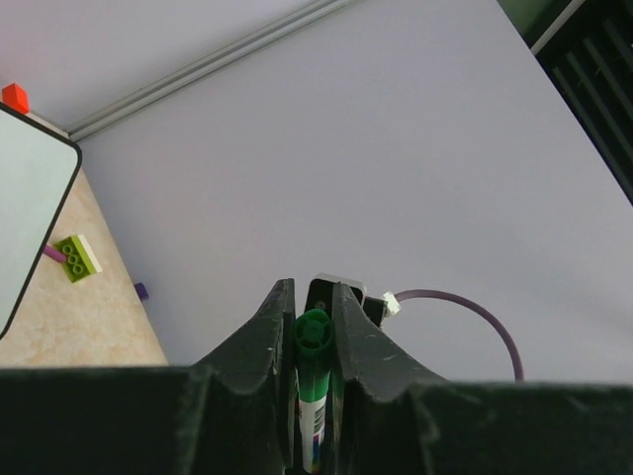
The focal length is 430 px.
Check whether the distance from the camera to point (551, 30) is below 3.6 m. Answer: yes
I'd like the distance from the camera to point (472, 75). Report lengths in meters. Answer: about 0.881 m
Where along the depth axis is point (81, 35), counting from the camera? Report lengths in meters. Answer: about 0.681 m
Could you check if point (624, 149) is closer to the camera than 1.2 m? Answer: no
how far apart point (472, 75) and point (624, 149)
Report lengths in meters. Answer: about 2.039 m
What distance separates point (221, 288) from the camera? Report lengths in meters. Answer: about 0.864 m
depth of point (358, 70)
Report lengths in meters. Answer: about 0.896 m
What depth does the camera see point (196, 44) at? Report lengths in meters. Answer: about 0.834 m
